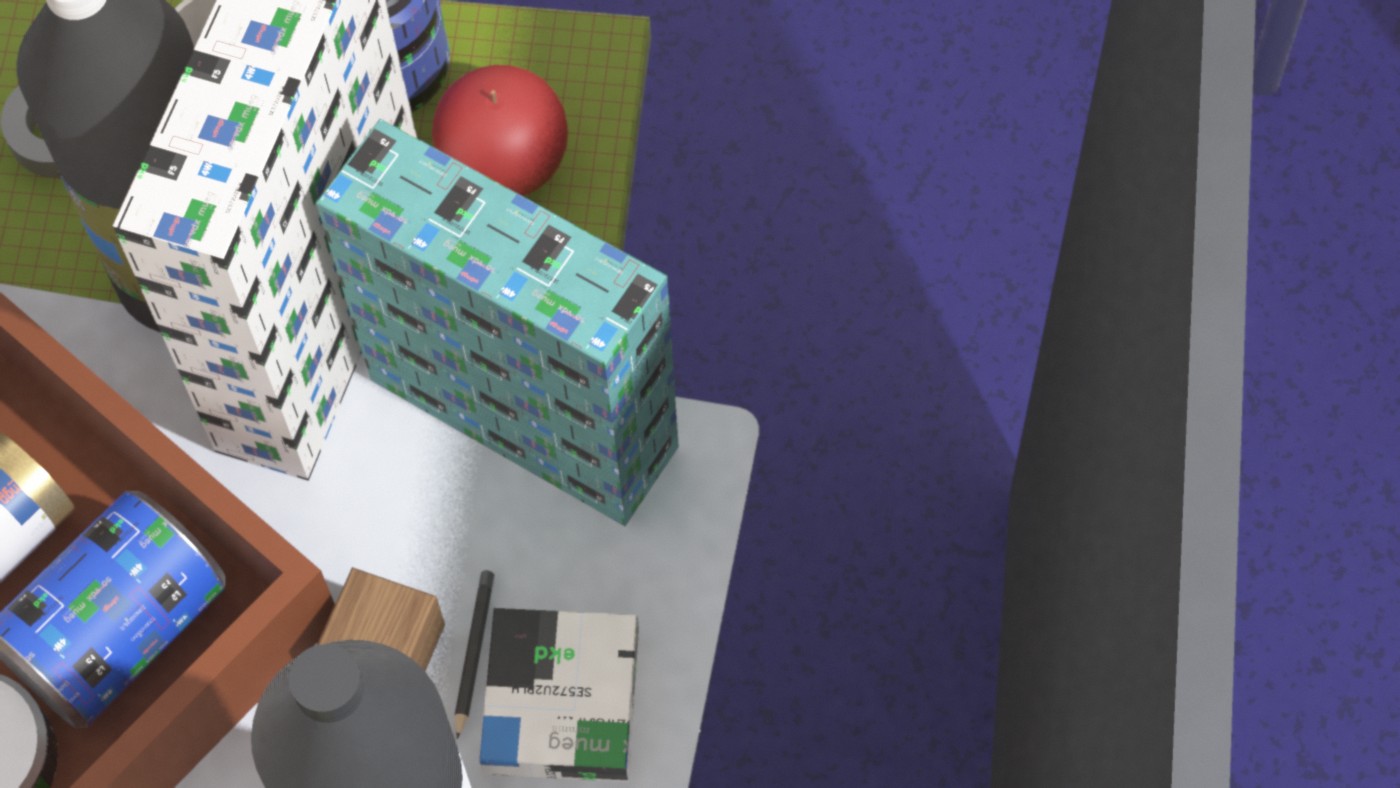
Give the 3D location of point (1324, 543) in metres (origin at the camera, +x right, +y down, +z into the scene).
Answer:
(0.505, 0.121, 2.337)

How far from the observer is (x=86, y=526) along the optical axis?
1587 millimetres

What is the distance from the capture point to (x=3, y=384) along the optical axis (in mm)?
1623

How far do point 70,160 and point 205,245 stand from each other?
0.486 ft

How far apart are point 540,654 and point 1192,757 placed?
575 mm

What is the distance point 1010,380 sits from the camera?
2401 mm

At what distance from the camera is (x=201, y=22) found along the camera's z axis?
5.313 ft

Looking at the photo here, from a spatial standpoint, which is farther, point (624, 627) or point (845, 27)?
point (845, 27)

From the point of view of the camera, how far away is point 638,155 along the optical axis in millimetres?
2494

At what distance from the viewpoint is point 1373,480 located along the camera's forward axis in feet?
7.74

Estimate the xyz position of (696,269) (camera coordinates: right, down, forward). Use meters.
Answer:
(-0.003, -0.105, 2.449)

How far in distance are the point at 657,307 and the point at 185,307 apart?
232 mm

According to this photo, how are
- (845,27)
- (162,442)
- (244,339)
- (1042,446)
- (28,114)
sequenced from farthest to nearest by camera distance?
1. (845,27)
2. (1042,446)
3. (28,114)
4. (162,442)
5. (244,339)

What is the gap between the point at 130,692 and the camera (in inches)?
60.96

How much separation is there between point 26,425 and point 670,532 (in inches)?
14.39

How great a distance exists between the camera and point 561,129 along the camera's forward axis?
64.21 inches

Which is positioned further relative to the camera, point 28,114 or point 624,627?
point 28,114
